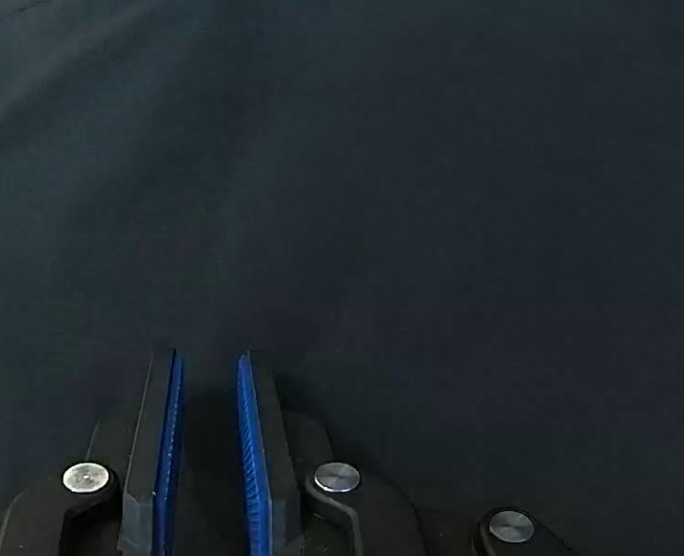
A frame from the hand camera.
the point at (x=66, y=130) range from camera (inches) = 6.3
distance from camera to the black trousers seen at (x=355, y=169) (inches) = 5.4
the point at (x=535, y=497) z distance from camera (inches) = 4.4
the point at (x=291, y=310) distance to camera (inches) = 5.2
